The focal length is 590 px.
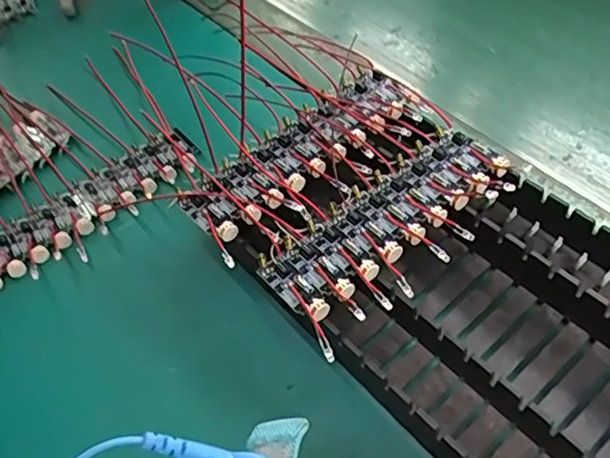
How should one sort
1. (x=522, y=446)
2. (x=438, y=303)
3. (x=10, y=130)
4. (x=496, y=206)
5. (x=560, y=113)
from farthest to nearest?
(x=10, y=130), (x=560, y=113), (x=496, y=206), (x=438, y=303), (x=522, y=446)

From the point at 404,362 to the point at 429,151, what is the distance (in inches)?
4.51

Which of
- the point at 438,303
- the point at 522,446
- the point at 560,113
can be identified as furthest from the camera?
the point at 560,113

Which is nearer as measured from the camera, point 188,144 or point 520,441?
point 520,441

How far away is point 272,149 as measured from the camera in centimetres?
34.3

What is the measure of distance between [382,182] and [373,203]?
14mm

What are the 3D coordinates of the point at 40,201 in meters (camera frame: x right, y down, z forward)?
(-0.176, -0.019, 0.401)

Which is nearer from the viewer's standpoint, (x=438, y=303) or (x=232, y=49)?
(x=438, y=303)

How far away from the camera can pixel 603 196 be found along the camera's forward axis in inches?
13.67

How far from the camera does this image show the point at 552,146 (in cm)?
37.0

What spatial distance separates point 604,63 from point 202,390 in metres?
0.359

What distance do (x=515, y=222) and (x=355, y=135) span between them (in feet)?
0.336

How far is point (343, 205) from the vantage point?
0.312 metres

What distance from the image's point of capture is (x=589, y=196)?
34.7 cm

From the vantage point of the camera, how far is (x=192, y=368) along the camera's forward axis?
0.327 meters

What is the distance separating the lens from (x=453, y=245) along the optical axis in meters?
0.325

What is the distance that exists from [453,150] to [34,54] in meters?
0.359

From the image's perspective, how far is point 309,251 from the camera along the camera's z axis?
297 millimetres

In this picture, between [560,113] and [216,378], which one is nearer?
[216,378]

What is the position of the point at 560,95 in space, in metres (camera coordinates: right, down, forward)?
(0.173, -0.091, 0.399)

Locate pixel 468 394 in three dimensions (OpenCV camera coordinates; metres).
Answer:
(0.077, 0.077, 0.275)

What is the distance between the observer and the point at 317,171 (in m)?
0.329

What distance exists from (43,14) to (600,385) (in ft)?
1.627
